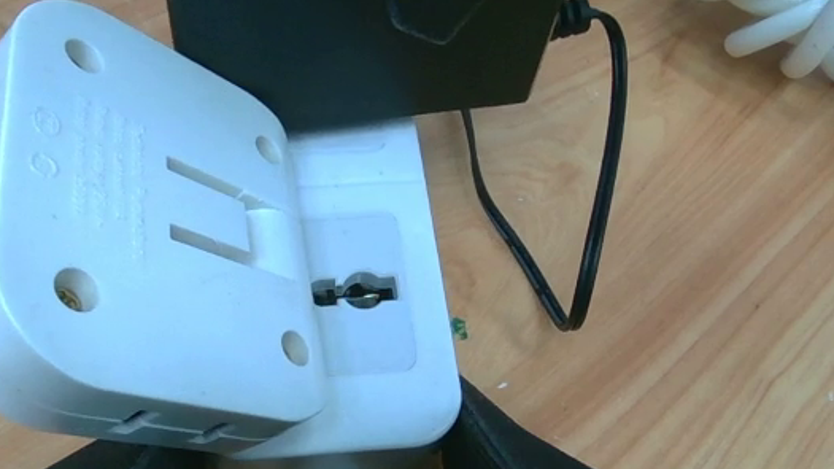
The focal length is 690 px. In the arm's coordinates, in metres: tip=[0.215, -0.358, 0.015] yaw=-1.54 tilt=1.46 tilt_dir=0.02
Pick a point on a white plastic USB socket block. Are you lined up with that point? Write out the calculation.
White plastic USB socket block: pixel (194, 286)
Going straight down, the gripper lands at: (331, 388)
Error right in the image: about -0.022 m
Error up in the image: about -0.009 m (measured parallel to the ground, though from here the point appears above the landing spot)
Image right, in the arm's axes = (cos(yaw), sin(yaw)) = (cos(-1.54), sin(-1.54)) = (0.031, -1.000)
Image up, in the arm's axes = (-sin(yaw), cos(yaw)) = (1.000, 0.031)
Move = error right * image right + error up * image up = -0.022 * (0.031, -1.000) + (-0.009) * (1.000, 0.031) = (-0.010, 0.022) m
New position = tip + move = (0.215, -0.358) + (-0.010, 0.022) = (0.205, -0.336) m
Distance to move = sqrt((-0.010)^2 + 0.022^2) = 0.024 m
Lined up (within 0.02 m)? 0.024 >= 0.02, so no
